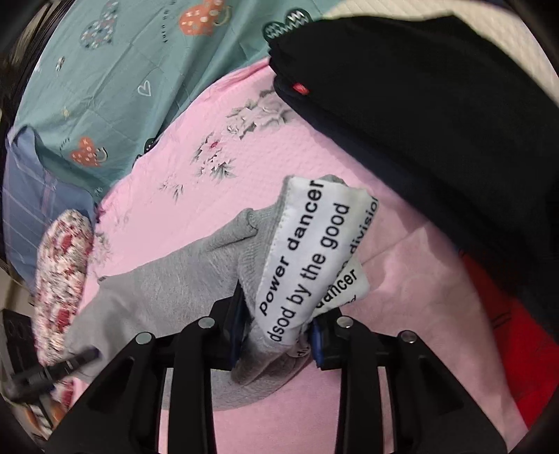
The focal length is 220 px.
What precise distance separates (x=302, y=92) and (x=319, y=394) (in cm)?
30.1

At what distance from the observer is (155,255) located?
0.954 feet

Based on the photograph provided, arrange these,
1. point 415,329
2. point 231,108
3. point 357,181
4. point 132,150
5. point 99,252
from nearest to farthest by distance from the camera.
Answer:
point 415,329 < point 357,181 < point 231,108 < point 99,252 < point 132,150

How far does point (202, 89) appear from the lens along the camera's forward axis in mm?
471

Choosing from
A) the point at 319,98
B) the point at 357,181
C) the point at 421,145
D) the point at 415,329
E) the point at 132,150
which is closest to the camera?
the point at 415,329

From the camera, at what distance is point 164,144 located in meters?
0.488

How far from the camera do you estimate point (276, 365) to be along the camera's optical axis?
0.112 metres

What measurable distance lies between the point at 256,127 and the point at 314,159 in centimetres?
14.7

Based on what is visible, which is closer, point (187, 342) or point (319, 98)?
point (187, 342)

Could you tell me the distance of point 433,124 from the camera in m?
0.121

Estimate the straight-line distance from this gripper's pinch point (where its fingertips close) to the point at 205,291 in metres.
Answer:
0.082

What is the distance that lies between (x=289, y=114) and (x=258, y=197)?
15.4 centimetres

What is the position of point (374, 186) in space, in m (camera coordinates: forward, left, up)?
(0.160, -0.079, 0.034)

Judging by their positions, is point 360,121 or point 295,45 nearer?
point 360,121

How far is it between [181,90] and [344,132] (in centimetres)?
50.7

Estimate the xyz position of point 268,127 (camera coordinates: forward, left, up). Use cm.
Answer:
(29.5, 1.2, 14.8)

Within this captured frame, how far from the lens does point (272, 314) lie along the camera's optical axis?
0.253ft

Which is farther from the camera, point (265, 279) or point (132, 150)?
point (132, 150)

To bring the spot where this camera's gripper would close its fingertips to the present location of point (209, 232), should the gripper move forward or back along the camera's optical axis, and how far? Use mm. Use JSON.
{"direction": "forward", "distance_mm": 113}

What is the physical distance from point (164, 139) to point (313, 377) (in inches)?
24.31

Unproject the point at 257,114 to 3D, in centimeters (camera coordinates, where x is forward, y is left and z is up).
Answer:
(33.4, 3.3, 19.7)

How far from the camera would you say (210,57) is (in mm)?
417

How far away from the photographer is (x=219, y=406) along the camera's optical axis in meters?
0.121

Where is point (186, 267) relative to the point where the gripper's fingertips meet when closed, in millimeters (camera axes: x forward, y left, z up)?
(72, 93, -4)

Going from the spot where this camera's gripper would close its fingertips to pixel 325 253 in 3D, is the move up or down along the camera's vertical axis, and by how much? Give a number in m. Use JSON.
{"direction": "up", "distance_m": 0.028}

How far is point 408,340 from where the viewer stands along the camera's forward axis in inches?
2.46

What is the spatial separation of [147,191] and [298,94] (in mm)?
395
